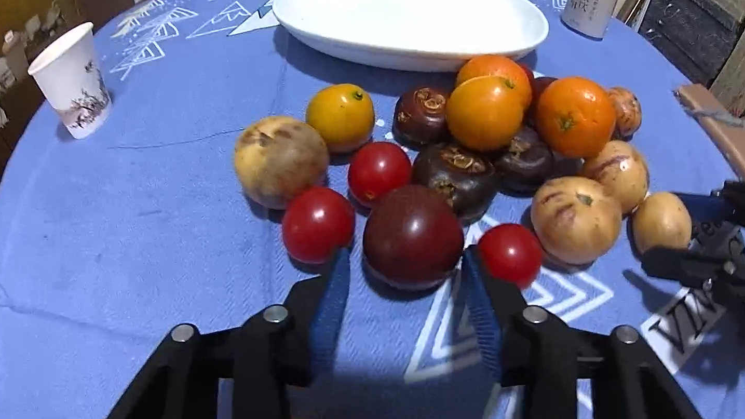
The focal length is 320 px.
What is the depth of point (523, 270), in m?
0.11
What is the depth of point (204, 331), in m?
0.10
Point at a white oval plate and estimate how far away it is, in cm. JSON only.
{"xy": [398, 17], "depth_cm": 29.1}
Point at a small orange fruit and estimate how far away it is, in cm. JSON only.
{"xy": [485, 113], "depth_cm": 13.9}
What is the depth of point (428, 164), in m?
0.15
